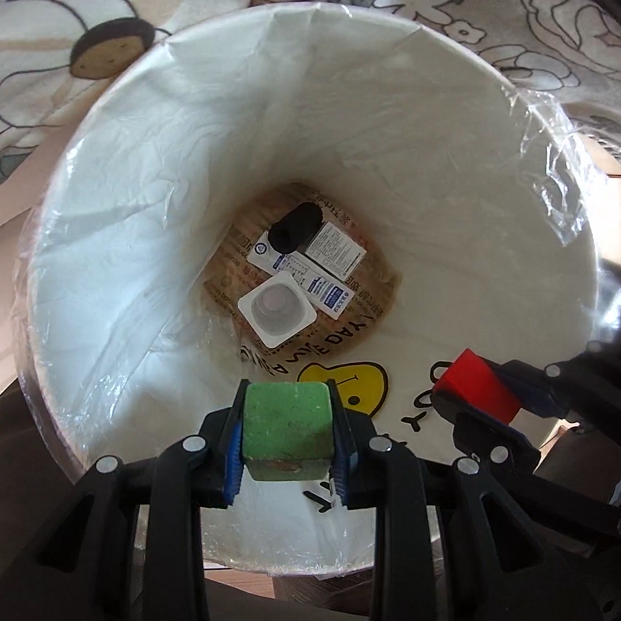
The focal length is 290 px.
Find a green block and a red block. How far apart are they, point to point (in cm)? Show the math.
Green block: at (288, 443), depth ≈ 8.6 cm
Red block: at (468, 378), depth ≈ 10.7 cm
Offset in the image plane ≈ 7.8 cm
Depth offset = 10.7 - 8.6 = 2.1 cm
Straight-line distance = sqrt(offset in the image plane^2 + depth offset^2) = sqrt(7.8^2 + 2.1^2) = 8.1 cm
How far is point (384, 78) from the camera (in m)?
0.082
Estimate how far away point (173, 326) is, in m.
0.179
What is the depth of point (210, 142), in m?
0.118
